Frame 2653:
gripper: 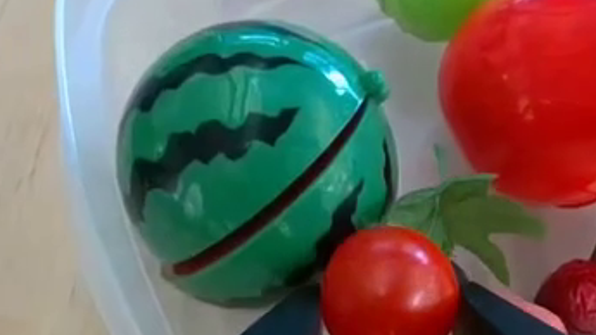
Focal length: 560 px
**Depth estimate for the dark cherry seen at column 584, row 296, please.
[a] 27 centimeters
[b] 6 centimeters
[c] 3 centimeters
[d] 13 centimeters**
[d] 13 centimeters

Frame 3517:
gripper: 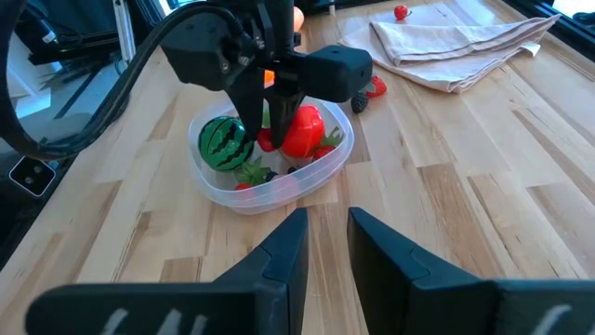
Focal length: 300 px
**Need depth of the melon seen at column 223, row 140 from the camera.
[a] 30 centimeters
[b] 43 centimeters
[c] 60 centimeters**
[a] 30 centimeters

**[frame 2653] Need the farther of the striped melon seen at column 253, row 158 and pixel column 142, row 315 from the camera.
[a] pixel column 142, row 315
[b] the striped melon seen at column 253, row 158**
[a] pixel column 142, row 315

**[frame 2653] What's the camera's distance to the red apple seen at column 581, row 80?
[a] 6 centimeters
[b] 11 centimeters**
[b] 11 centimeters

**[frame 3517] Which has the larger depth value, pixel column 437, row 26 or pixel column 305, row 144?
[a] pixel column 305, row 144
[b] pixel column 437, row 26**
[b] pixel column 437, row 26

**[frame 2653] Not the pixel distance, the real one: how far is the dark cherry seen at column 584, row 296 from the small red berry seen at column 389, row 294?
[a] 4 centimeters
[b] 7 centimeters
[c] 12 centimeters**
[b] 7 centimeters

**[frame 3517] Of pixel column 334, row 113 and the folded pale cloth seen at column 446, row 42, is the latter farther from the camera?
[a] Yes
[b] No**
[a] Yes

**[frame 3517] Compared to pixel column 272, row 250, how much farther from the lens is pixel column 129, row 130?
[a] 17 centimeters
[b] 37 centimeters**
[b] 37 centimeters

